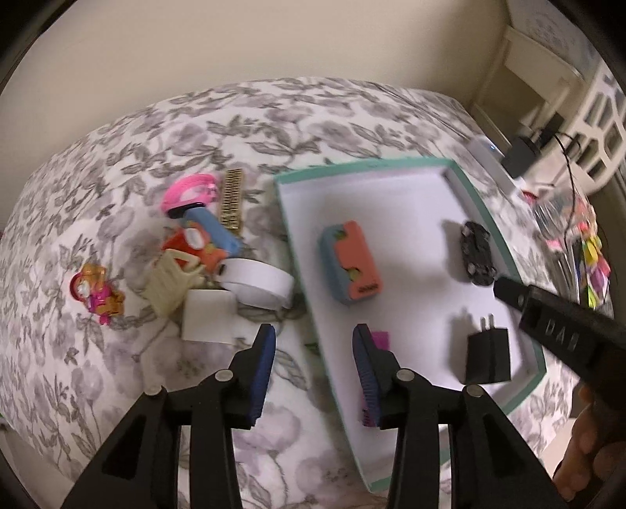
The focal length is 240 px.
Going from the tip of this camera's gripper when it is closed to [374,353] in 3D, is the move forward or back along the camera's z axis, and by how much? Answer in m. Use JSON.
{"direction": "back", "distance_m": 0.041}

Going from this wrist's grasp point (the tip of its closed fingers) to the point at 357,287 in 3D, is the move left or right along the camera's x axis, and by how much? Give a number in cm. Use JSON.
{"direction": "right", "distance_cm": 3.6}

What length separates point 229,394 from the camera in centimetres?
7.1

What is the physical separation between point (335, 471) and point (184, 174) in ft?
1.161

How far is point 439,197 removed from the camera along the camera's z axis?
25.5 centimetres

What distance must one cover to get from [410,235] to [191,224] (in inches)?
8.43

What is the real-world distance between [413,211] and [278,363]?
207mm

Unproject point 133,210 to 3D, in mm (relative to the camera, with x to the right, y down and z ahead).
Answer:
(-222, -72, 232)

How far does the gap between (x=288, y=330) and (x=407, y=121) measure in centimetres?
36.2

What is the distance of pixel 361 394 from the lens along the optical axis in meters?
0.173

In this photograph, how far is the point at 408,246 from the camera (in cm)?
22.6

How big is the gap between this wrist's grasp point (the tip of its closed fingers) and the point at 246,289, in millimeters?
74

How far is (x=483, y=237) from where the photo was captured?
0.207m

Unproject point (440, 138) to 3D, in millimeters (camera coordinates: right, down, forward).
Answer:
(210, -213, 309)

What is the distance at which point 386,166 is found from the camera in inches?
9.56

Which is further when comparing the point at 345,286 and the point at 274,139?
the point at 274,139

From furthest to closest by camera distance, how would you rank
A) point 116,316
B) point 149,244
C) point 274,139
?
point 274,139 > point 149,244 > point 116,316

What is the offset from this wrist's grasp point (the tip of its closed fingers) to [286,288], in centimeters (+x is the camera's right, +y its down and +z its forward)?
(-1.8, -2.0, 4.6)

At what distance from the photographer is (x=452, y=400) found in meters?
0.065

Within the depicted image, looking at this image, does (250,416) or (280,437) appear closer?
(250,416)

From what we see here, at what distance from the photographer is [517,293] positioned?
0.109 metres

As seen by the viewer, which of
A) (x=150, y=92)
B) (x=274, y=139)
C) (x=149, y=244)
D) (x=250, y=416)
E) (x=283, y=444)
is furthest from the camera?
(x=150, y=92)

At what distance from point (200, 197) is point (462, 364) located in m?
0.307

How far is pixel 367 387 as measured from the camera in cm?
8.5

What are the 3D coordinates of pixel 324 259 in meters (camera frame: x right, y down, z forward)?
(0.010, -0.008, 0.205)

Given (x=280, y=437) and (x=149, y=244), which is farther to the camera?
(x=149, y=244)

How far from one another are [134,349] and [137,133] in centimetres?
36.9
